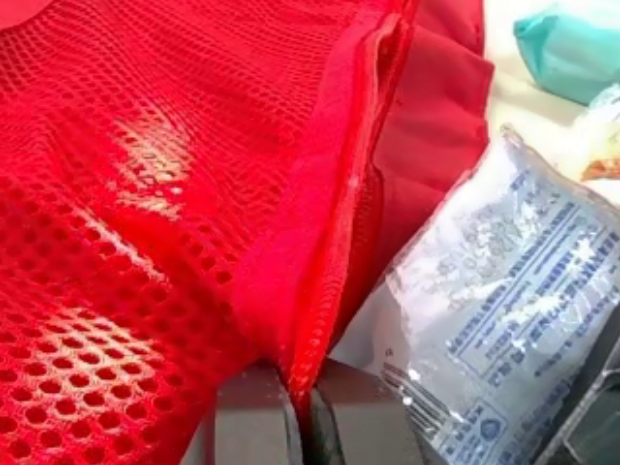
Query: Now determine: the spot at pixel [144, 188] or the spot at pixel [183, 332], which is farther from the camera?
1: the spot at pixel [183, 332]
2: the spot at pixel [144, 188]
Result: 2
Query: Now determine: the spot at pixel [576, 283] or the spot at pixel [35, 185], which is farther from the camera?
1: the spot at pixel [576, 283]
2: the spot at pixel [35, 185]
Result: 2
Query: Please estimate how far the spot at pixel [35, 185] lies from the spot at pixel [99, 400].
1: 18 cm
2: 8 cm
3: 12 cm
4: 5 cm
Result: 4
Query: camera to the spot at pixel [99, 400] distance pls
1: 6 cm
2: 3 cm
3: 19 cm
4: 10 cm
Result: 4
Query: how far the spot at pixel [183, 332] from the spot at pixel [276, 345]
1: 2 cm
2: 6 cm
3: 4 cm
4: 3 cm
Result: 1
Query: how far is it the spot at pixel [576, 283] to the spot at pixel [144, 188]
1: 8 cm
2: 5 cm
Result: 1
